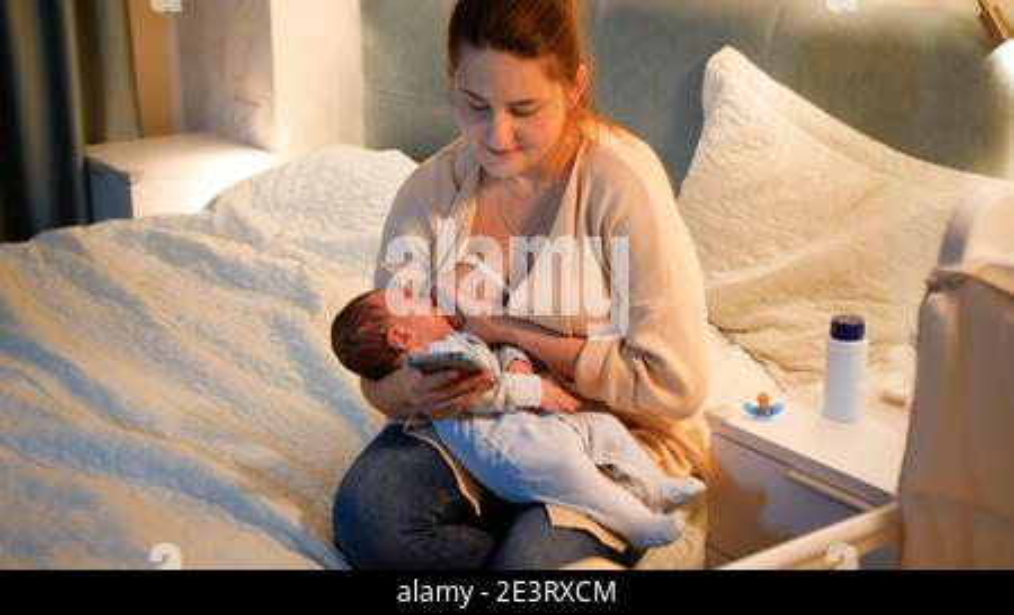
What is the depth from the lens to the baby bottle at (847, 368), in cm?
157.6
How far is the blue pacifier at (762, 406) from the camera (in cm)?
161.4
